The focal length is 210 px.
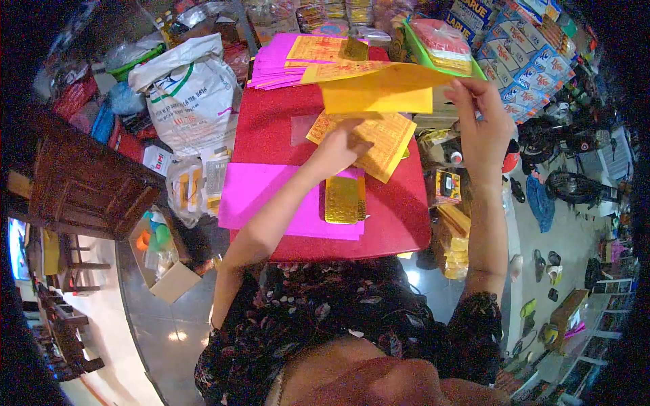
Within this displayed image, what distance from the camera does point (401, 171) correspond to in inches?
17.18

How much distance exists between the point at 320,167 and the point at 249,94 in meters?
0.32

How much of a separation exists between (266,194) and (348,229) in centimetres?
18.8

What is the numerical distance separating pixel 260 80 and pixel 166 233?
0.91 metres

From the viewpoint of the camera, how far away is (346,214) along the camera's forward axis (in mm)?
405

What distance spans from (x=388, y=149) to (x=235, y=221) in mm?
369

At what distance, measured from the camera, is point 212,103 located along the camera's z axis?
0.67 m

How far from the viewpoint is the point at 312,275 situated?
317 mm

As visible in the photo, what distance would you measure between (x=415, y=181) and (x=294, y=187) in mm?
268

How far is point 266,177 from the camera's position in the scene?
1.426 feet

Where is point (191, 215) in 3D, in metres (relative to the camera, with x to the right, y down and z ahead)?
(-0.641, 0.032, 0.835)

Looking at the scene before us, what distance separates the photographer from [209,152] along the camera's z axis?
0.83 m

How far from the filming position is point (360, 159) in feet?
1.42

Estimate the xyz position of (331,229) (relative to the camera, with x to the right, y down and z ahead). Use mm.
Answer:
(7, 38, 395)

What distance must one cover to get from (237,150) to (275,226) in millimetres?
243

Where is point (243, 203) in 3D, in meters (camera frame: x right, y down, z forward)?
(-0.181, -0.012, 0.424)

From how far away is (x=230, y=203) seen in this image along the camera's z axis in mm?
421

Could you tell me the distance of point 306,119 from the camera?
45.0 cm
